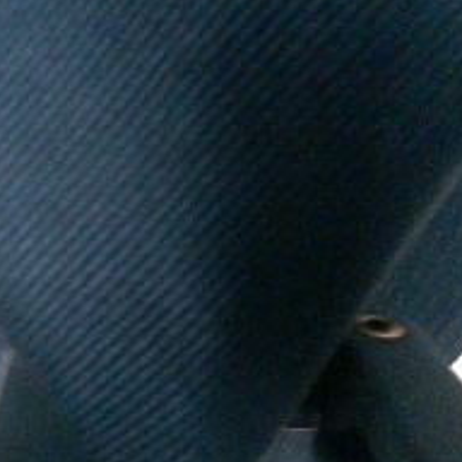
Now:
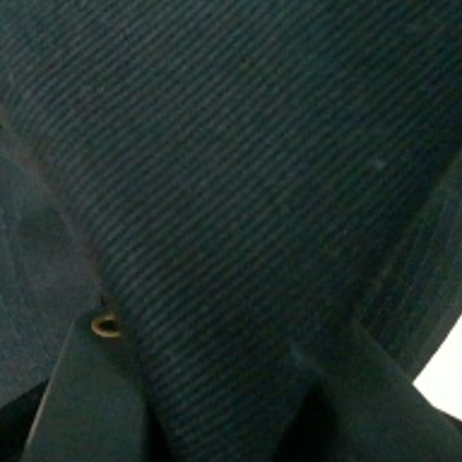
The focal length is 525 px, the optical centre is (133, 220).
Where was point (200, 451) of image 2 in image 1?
moved
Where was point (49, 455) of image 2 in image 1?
on the gripper
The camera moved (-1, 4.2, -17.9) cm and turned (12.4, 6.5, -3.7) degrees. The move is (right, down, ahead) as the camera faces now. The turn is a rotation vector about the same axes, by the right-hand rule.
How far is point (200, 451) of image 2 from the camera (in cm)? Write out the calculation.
In image 1: it moved, so can't triangulate
Depth ≈ 6.3 cm
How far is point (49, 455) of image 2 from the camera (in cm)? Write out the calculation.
In image 1: it moves with the camera, so can't triangulate
Depth ≈ 5.6 cm
